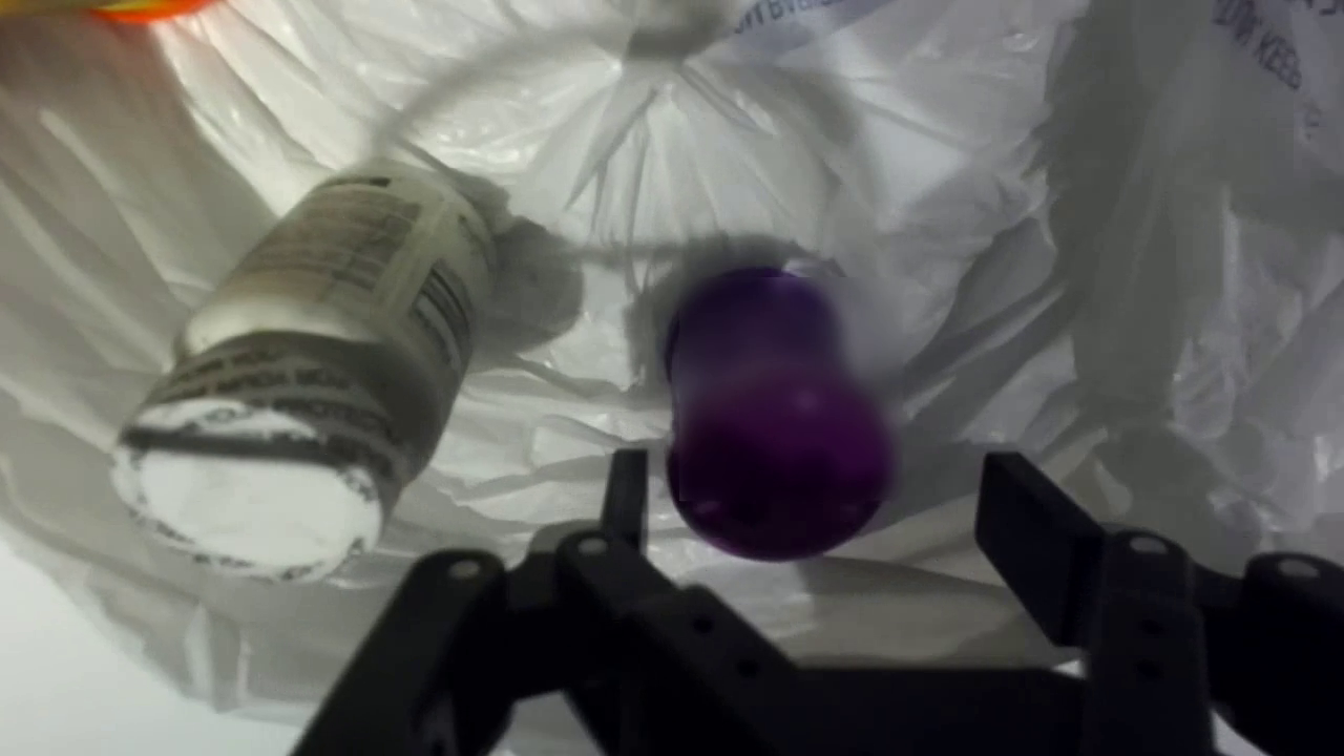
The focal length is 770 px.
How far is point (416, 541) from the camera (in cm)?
20.9
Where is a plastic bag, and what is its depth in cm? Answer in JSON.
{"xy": [674, 138], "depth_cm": 15.9}
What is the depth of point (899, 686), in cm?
9.2
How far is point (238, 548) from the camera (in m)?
0.12
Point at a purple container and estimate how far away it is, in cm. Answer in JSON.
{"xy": [781, 460], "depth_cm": 14.8}
